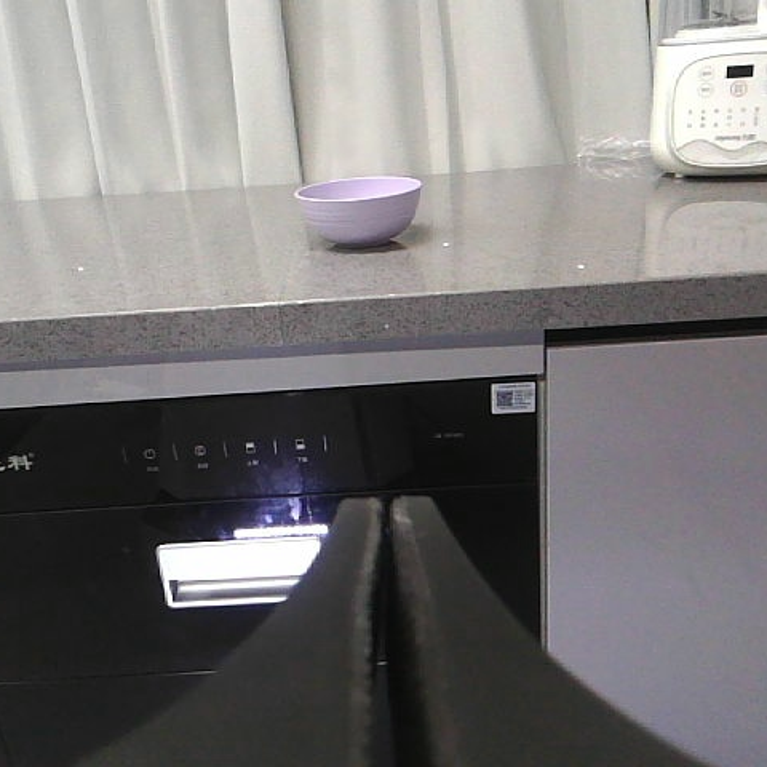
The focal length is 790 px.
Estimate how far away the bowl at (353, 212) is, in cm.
79.7
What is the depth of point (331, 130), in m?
1.24
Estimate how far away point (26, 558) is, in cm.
78.8
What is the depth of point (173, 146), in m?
1.26
